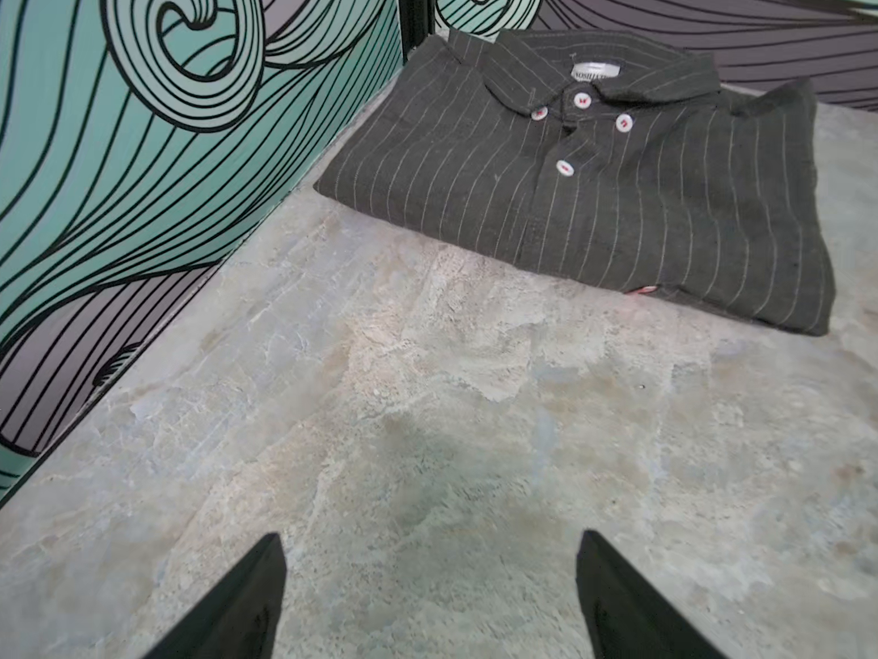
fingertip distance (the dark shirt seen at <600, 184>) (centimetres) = 21.2
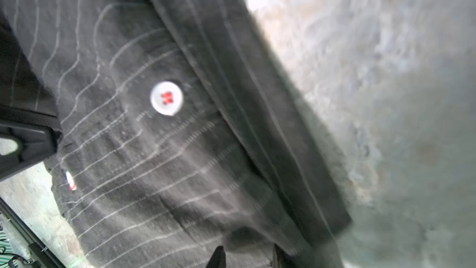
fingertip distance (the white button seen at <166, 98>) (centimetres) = 8.0
